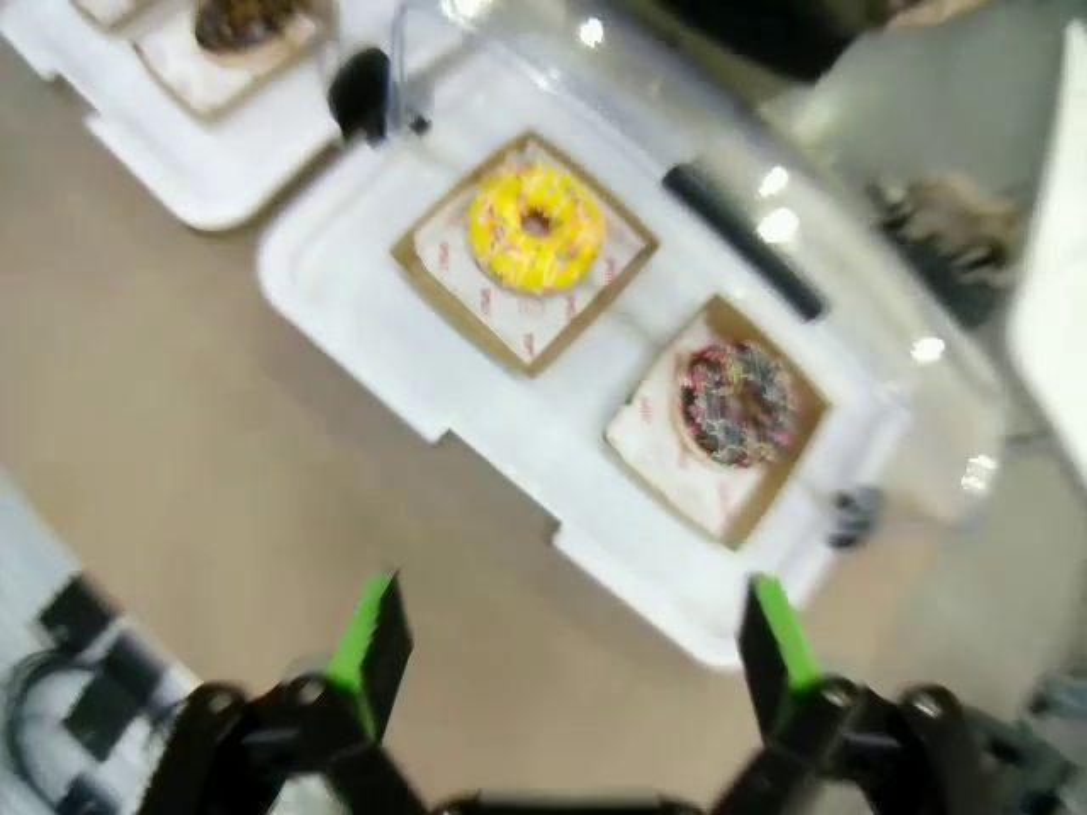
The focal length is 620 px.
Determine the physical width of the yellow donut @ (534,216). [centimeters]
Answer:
9.3cm
